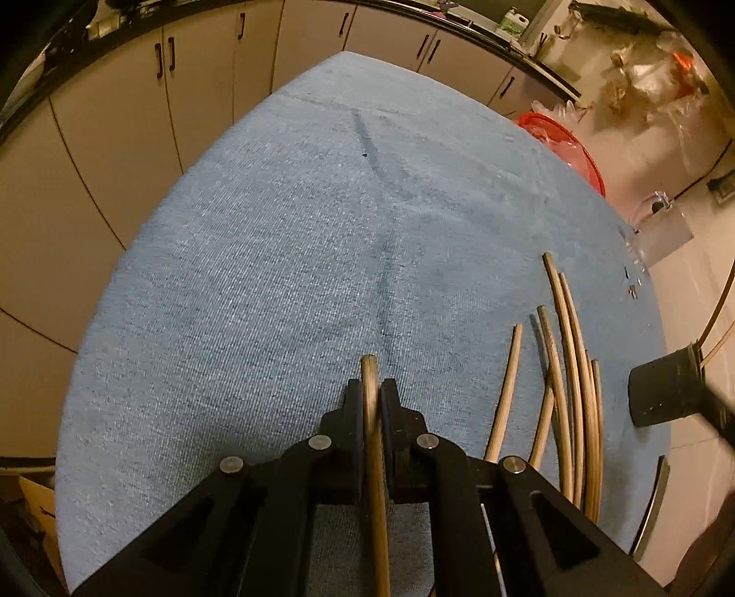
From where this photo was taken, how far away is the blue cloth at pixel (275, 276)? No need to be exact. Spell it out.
thirteen centimetres
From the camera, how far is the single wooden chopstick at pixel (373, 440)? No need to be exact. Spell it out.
eleven centimetres
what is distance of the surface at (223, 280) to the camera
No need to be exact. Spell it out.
thirteen centimetres
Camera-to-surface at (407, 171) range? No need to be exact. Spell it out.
nineteen centimetres
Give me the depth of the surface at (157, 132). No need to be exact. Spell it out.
fifty-seven centimetres
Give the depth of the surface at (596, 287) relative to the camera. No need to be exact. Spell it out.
twenty-three centimetres
